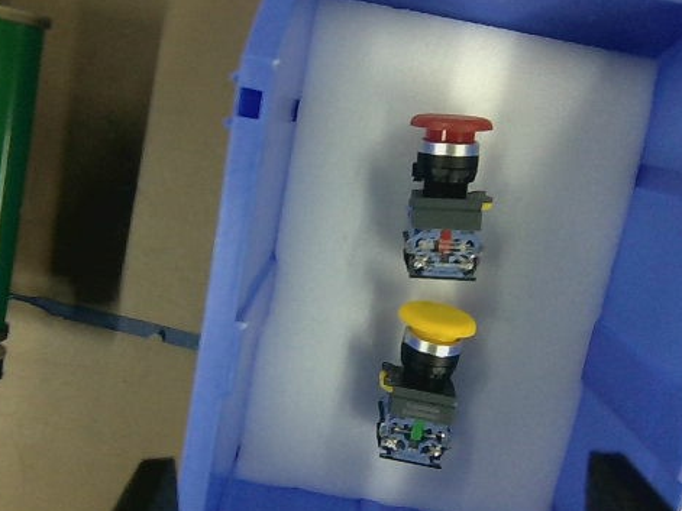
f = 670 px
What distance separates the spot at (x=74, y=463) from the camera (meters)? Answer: Around 0.416 m.
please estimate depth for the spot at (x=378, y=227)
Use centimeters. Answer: Around 35.5 cm.
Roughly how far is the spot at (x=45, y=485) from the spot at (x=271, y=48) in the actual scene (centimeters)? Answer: Around 32.3 cm.
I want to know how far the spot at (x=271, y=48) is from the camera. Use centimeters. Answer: Around 23.8 cm.
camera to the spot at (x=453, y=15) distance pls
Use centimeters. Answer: Around 33.3 cm.
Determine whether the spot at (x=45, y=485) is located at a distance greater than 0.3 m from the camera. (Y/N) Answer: Y.
